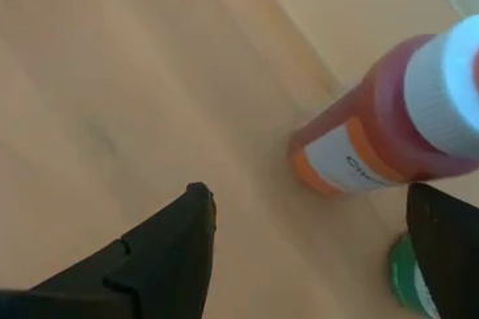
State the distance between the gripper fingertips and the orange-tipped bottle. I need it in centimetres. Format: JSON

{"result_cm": 4.5}

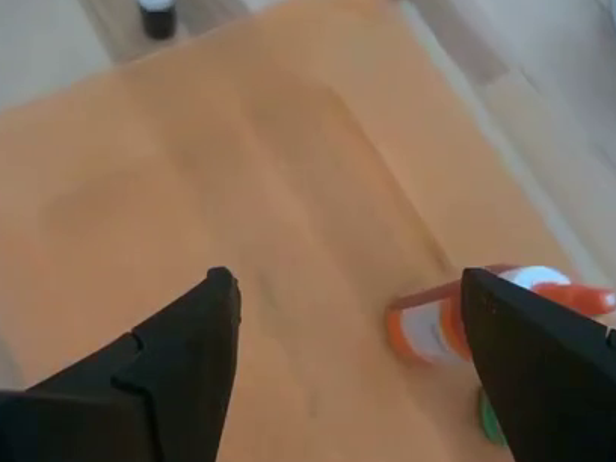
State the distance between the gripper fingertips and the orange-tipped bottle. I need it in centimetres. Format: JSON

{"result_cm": 10.4}

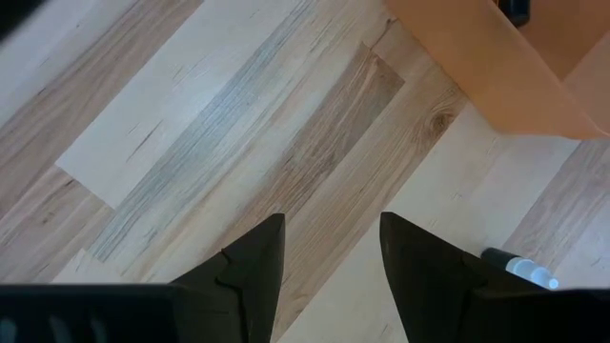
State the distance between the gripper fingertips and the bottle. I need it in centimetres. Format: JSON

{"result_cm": 14.9}

